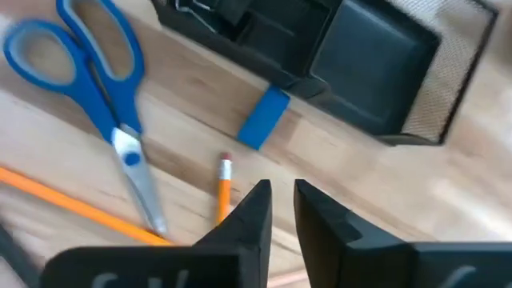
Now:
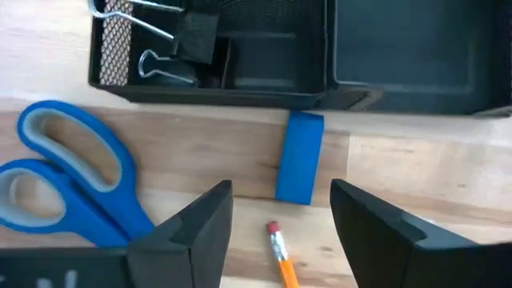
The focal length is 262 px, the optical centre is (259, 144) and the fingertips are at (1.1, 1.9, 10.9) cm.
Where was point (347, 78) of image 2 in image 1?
[318, 74]
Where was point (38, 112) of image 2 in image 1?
out of view
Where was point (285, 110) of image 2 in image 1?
[268, 82]
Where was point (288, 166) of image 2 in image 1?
[254, 121]
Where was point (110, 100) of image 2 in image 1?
[144, 10]
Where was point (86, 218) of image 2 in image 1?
[88, 92]
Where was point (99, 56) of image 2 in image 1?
out of view
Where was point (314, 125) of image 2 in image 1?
[281, 100]
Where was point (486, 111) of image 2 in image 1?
[384, 136]
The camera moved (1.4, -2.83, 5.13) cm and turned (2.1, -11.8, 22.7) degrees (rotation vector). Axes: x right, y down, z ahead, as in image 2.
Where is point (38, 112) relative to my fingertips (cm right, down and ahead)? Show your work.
Same point in image 1: out of view, so can't triangulate
Depth ≈ 14.1 cm
Right of the camera ≈ -12.1 cm
Down from the camera ≈ -1.8 cm
From the fingertips = (right, down, depth) − fingertips = (-12.1, -1.8, 14.1) − (1.1, 1.9, 10.9) = (-13.2, -3.7, 3.2) cm
Would the fingertips close on that exact spot? no
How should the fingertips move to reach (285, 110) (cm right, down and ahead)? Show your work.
Same point in image 1: (268, 82)
Lens distortion: small
With the camera's turn undone = (268, 82) rotated by (-2.1, 11.8, -22.7) degrees = (298, 81)
Parallax in y = 81 − 110 = -29 px
Pixels from centre = 81 − 144 = -63 px
Depth = (focal length × move down − pixels from centre × move ahead) / parallax = (262 × (-2.83) − (-63) × 5.13) / (-29) = (-741.46 − (-323.19)) / (-29) = -418.27 / (-29) = 14.4 cm
Right of the camera = (x − centre x) × depth / focal length = (285 − 259) × 14.4 / 262 = 1.4 cm
Down from the camera = (y − centre y) × depth / focal length = (110 − 144) × 14.4 / 262 = -1.9 cm
From the fingertips = (right, down, depth) − fingertips = (1.4, -1.9, 14.4) − (1.1, 1.9, 10.9) = (0.3, -3.8, 3.5) cm
Would the fingertips close on that exact spot? no
